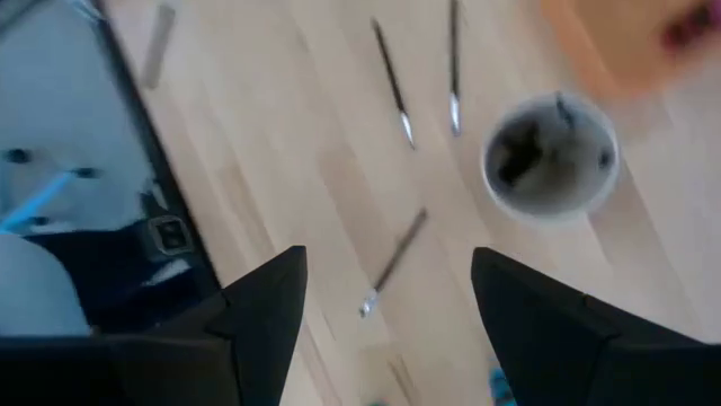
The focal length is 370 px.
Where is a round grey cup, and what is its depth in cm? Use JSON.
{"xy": [549, 153], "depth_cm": 29.3}
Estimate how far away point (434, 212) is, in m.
0.39
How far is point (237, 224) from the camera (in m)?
0.46
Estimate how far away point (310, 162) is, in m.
0.43
